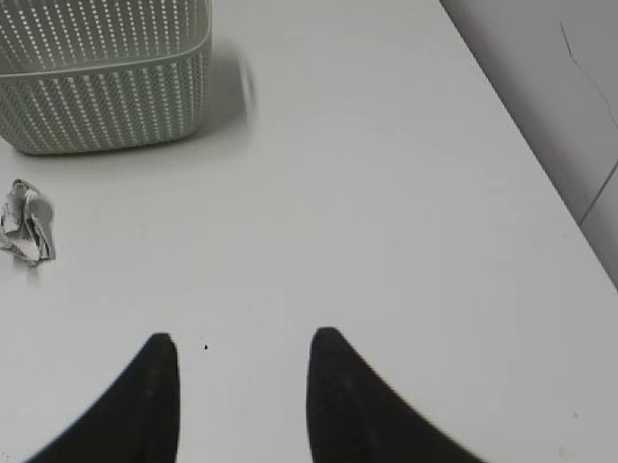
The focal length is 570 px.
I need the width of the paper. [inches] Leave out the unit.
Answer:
1.5
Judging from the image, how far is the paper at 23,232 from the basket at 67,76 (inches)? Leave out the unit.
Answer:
4.8
